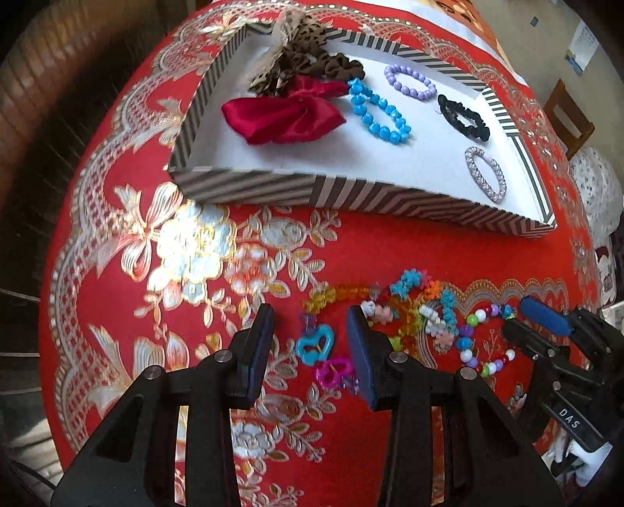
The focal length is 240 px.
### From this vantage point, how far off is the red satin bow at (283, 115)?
133 mm.

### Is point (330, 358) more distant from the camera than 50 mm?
Yes.

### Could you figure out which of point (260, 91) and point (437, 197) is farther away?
Point (260, 91).

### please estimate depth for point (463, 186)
172 mm.

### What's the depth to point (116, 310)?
115 mm.

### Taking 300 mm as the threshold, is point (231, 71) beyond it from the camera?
No.

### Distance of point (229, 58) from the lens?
157 mm.

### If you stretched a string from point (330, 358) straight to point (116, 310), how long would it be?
138 mm.

